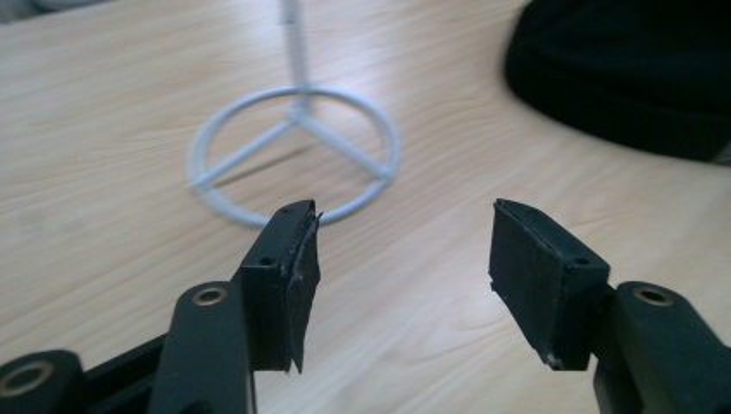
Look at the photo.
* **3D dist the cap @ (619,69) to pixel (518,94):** 68 mm.
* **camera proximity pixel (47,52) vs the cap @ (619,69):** The cap @ (619,69).
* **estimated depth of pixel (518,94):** 295 mm.
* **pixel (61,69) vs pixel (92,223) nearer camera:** Pixel (92,223).
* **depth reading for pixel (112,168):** 244 mm.
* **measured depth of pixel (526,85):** 285 mm.
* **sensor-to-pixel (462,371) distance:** 169 mm.
